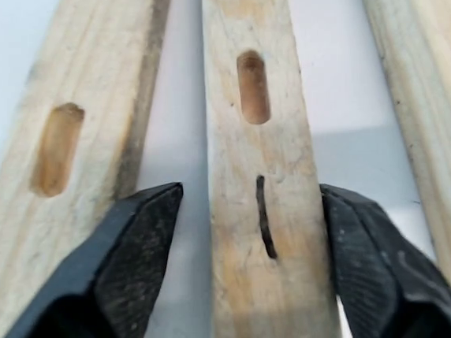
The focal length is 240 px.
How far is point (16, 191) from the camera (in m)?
0.086
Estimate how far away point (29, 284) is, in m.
0.076
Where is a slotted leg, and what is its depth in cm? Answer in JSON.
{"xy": [247, 7], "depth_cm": 10.9}
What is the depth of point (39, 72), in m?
0.100
